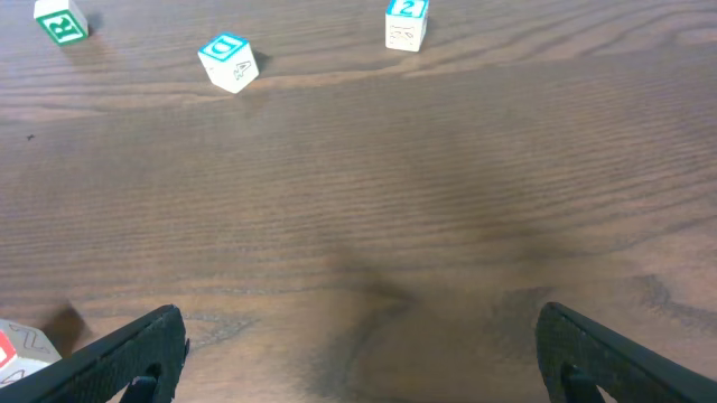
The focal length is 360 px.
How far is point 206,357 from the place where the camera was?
0.606ft

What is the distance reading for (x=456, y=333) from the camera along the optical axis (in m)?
0.183

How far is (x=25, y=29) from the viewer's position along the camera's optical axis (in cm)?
37.0

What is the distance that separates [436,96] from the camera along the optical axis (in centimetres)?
27.5

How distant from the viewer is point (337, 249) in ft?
0.698

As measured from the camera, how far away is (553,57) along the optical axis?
0.290 metres

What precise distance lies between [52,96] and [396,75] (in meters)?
0.293

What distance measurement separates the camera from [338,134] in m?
0.262

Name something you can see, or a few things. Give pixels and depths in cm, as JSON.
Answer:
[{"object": "green block", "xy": [59, 21], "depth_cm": 33.3}]

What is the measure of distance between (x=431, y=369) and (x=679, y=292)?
5.30 inches

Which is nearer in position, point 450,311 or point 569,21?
point 450,311

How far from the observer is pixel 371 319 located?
0.621 ft

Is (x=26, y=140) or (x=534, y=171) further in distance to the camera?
(x=26, y=140)

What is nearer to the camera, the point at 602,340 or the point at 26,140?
the point at 602,340

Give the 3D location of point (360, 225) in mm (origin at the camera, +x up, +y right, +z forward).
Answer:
(-15, 3, 220)

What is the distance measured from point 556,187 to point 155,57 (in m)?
0.347

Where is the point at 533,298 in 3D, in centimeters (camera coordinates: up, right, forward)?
(-5.1, 9.3, 18.9)

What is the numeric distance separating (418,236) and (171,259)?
148 mm
